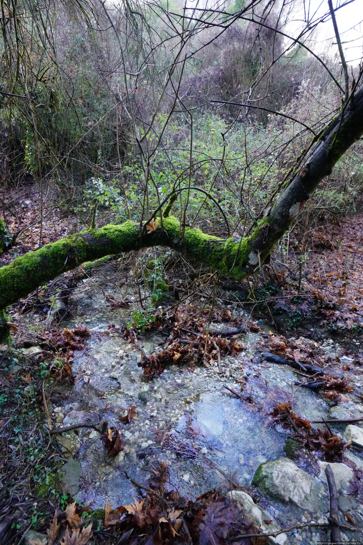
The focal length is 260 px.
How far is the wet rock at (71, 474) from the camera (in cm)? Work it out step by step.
Endpoints: (71, 458), (67, 492)
Physical size ≈ 28.3 cm
Size in the image = √((71 - 67)² + (492 - 458)²) = 34 px
Depth = focal length · physical size / size in the image = 260 · 28.3 / 34 = 216.4 cm
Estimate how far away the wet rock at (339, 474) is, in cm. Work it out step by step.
Endpoints: (318, 460), (354, 491)
Physical size ≈ 40.2 cm
Size in the image = √((354 - 318)² + (491 - 460)²) = 48 px
Depth = focal length · physical size / size in the image = 260 · 40.2 / 48 = 217.8 cm
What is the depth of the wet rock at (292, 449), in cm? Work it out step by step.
Endpoints: (298, 441), (287, 457)
Physical size ≈ 17.7 cm
Size in the image = √((298 - 287)² + (457 - 441)²) = 19 px
Depth = focal length · physical size / size in the image = 260 · 17.7 / 19 = 242.2 cm
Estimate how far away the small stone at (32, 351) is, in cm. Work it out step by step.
Endpoints: (23, 353), (41, 348)
Physical size ≈ 23.0 cm
Size in the image = √((41 - 23)² + (353 - 348)²) = 19 px
Depth = focal length · physical size / size in the image = 260 · 23.0 / 19 = 314.7 cm
